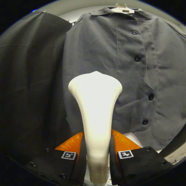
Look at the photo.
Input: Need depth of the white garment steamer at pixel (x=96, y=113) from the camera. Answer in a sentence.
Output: The white garment steamer at pixel (x=96, y=113) is at a depth of 11.6 cm.
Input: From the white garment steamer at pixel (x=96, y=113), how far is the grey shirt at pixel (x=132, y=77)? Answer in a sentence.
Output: The Euclidean distance from the white garment steamer at pixel (x=96, y=113) to the grey shirt at pixel (x=132, y=77) measures 13.3 cm.
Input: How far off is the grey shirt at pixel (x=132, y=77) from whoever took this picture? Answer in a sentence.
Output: From the viewpoint of this photo, the grey shirt at pixel (x=132, y=77) is 18.1 cm away.
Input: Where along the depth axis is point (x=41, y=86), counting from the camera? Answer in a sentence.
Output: The scene depth at point (x=41, y=86) is 61.0 cm.
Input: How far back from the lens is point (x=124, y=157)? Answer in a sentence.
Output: Point (x=124, y=157) has a depth from the camera of 5.1 cm.
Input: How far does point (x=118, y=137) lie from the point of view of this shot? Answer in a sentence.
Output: From where the picture was taken, point (x=118, y=137) is about 10.0 cm away.
